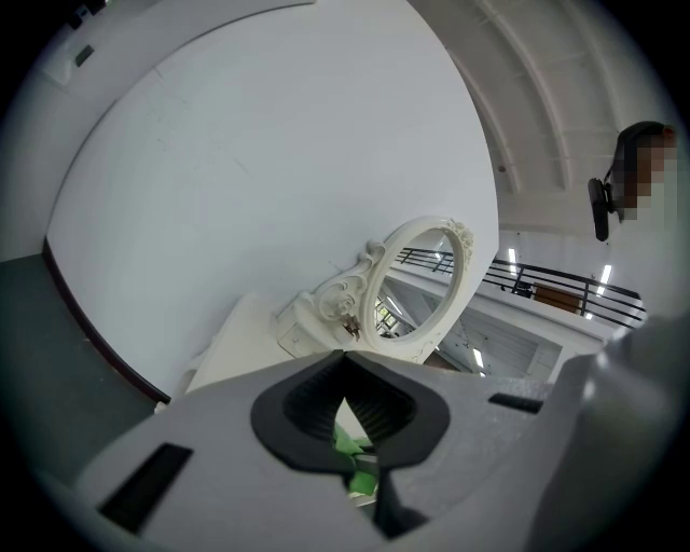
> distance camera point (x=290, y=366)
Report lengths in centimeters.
8.5
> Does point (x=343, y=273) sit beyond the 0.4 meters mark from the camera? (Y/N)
Y
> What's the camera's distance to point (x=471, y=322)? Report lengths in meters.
3.421
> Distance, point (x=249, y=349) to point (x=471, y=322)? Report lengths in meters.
4.745
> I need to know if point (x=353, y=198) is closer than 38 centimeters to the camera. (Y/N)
N
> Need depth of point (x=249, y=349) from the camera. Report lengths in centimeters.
27.1
